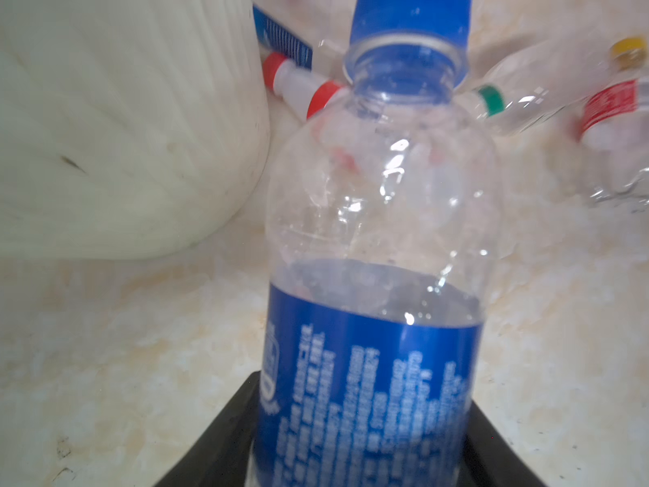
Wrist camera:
[request] What is the depth value of the point at [78, 227]? No need to be exact.
[reply] Around 13 cm.
[request] Which is closest to the camera between the point at [239, 50] and the point at [167, 330]?
[reply] The point at [239, 50].
[request] Checking: how far is the point at [78, 227] from the point at [629, 223]? No need to be exact.
[reply] Around 44 cm.
[request] how far apart the point at [550, 340] and the point at [135, 428]
No need to be exact.
[reply] Around 35 cm.
